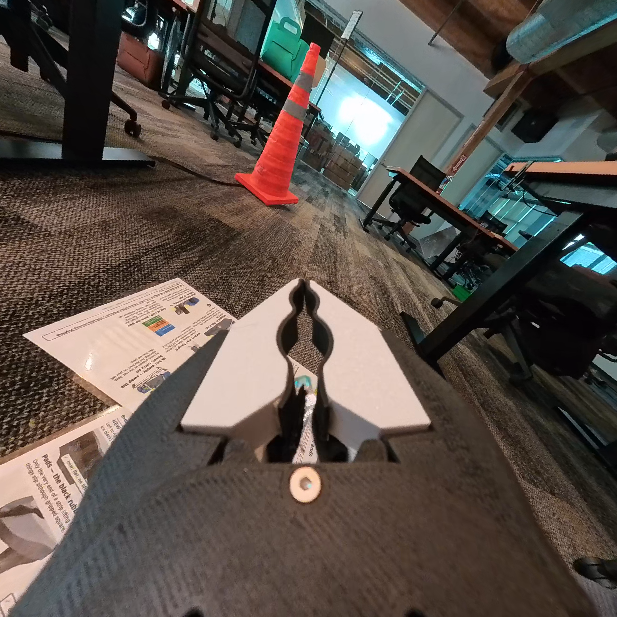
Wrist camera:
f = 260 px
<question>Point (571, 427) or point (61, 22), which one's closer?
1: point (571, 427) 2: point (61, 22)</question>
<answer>1</answer>
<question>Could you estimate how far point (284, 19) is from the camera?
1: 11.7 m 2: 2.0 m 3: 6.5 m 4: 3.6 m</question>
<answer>2</answer>
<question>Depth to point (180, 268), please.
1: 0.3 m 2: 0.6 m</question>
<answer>2</answer>
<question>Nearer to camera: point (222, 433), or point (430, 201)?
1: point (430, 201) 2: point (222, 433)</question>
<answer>2</answer>
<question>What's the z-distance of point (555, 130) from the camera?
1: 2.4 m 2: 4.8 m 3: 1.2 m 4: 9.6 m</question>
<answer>2</answer>
